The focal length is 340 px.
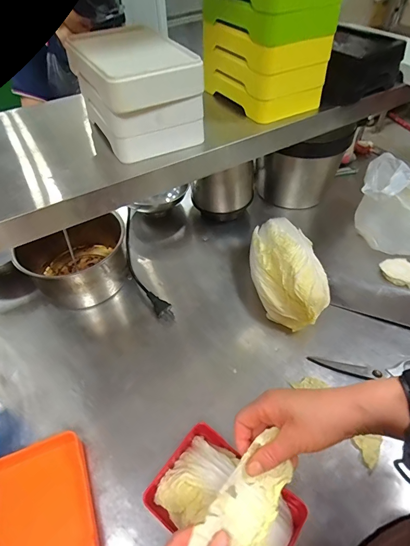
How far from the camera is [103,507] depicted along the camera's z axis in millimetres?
424

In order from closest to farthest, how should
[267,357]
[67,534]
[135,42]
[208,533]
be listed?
1. [208,533]
2. [67,534]
3. [135,42]
4. [267,357]

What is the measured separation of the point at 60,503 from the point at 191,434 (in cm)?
17.8

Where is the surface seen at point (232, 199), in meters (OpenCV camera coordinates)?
(0.062, -0.164, 0.757)

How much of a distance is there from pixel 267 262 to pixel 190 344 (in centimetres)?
20.0

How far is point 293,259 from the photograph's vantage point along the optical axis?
57.8 cm

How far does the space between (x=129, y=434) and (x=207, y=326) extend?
0.209 meters

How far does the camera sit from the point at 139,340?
588mm

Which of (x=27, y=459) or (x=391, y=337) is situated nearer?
(x=27, y=459)

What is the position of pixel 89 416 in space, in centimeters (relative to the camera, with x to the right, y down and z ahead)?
(-17.1, 21.4, 50.4)

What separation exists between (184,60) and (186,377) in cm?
44.2

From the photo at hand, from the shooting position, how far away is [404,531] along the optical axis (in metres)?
0.319

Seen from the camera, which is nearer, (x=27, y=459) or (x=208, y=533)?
(x=208, y=533)

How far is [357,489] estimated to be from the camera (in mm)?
442

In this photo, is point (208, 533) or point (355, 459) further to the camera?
point (355, 459)

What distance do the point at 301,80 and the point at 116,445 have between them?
1.902ft

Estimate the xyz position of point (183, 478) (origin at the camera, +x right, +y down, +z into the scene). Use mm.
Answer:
(-26, 250, 411)

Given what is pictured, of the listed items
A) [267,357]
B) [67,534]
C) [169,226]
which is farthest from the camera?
[169,226]

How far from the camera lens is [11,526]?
15.50 inches

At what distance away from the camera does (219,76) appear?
1.696 ft

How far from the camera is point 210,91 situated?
0.551 metres

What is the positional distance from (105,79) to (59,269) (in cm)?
44.2

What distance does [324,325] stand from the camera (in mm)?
595
